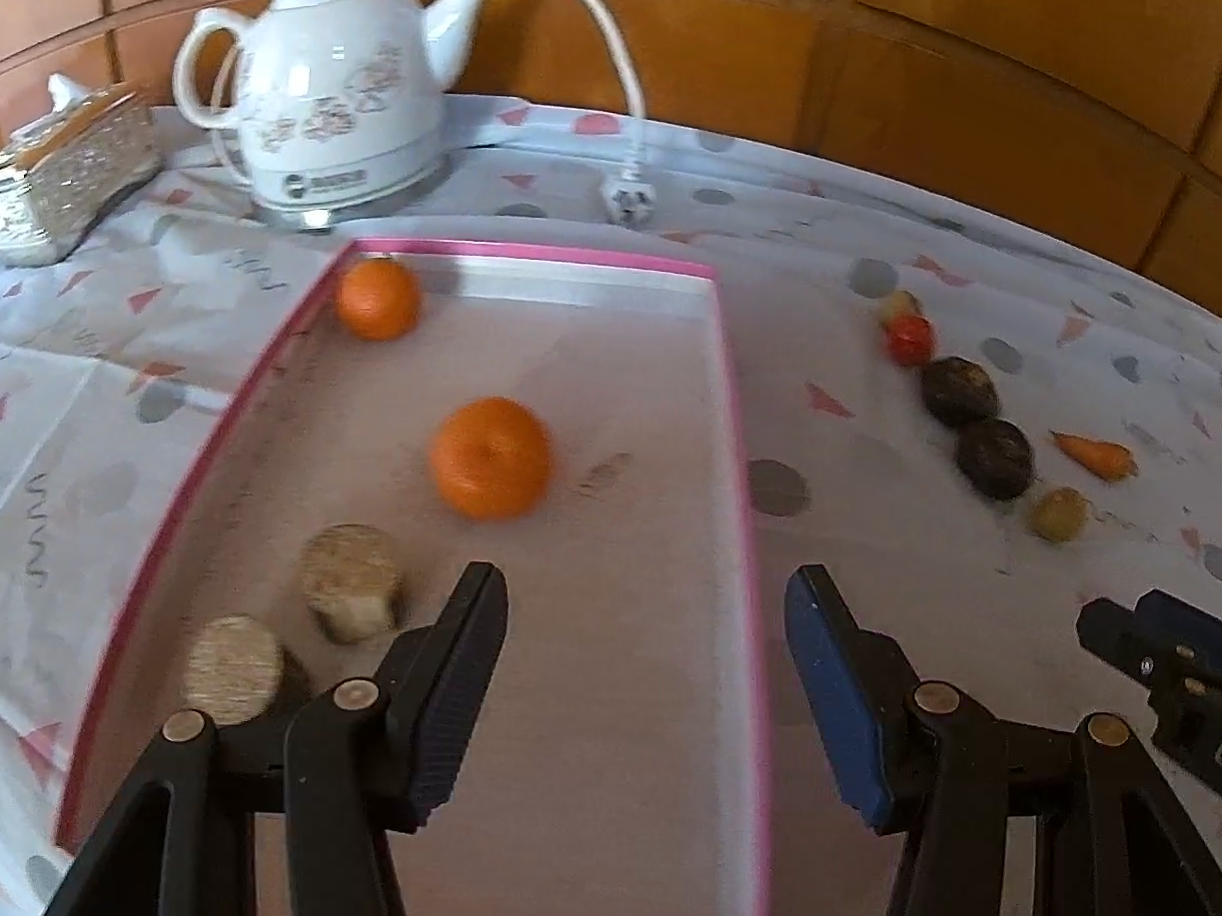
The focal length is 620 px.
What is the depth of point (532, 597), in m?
0.188
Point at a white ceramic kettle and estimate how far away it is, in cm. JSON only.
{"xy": [346, 70], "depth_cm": 28.8}
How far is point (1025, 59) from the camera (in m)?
0.364
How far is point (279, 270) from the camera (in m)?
0.291
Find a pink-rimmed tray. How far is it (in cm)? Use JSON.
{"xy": [596, 863], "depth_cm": 13.1}
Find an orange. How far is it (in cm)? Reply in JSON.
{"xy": [490, 449], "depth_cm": 19.5}
